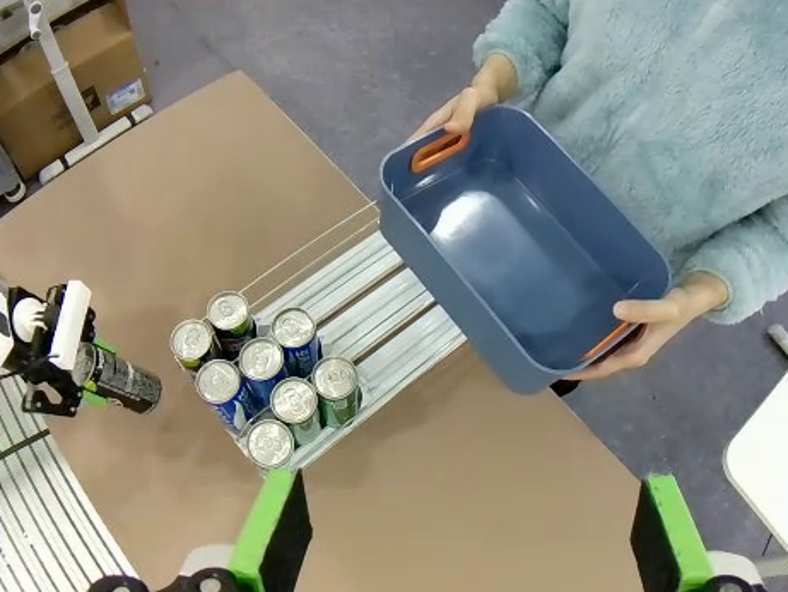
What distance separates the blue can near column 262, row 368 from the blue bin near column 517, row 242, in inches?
12.6in
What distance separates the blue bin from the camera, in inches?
27.4in
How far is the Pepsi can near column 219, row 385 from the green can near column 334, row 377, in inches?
5.1in
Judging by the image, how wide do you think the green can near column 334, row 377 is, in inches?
1.9in
